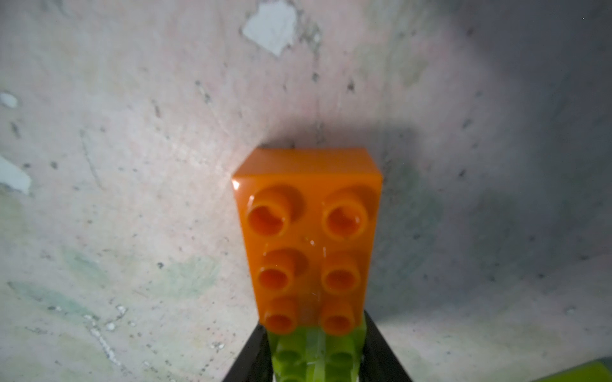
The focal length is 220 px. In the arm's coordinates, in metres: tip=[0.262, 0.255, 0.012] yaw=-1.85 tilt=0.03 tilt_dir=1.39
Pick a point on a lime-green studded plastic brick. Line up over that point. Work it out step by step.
Lime-green studded plastic brick: pixel (313, 356)
Spot straight below the gripper: (310, 319)
Gap right in the picture ≈ 0.002 m
Gap up in the picture ≈ 0.011 m (measured parallel to the ground, though from here the point appears below the landing spot)
Picture right, in the arm's axes = (cos(yaw), sin(yaw)) = (cos(-1.85), sin(-1.85)) = (-0.276, -0.961)
Picture up, in the arm's axes = (-sin(yaw), cos(yaw)) = (0.961, -0.276)
Move = gap right × picture right + gap up × picture up = 0.002 × (-0.276, -0.961) + 0.011 × (0.961, -0.276) = (0.010, -0.005) m
Goal = tip + move = (0.262, 0.255) + (0.010, -0.005) = (0.272, 0.250) m
Length of the move = √(0.010² + (-0.005)²) = 0.011 m
Already lined up (within 0.02 m)? 0.011 < 0.02, so yes
